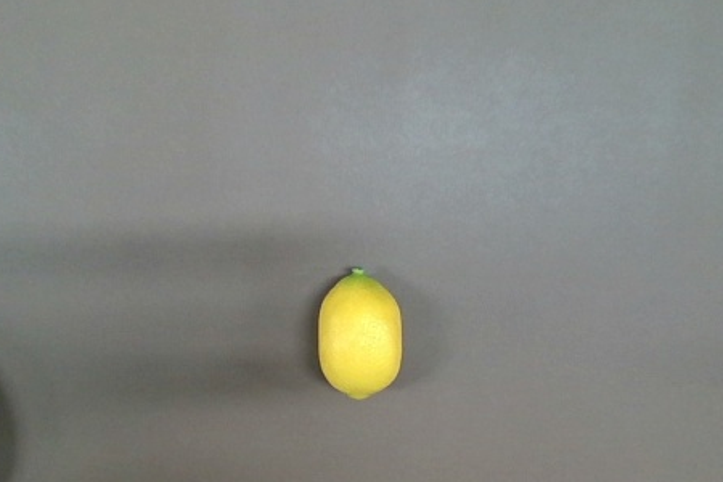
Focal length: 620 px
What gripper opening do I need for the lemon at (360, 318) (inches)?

2.2

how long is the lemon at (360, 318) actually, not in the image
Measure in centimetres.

9.3

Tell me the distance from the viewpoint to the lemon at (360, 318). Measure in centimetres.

42.1

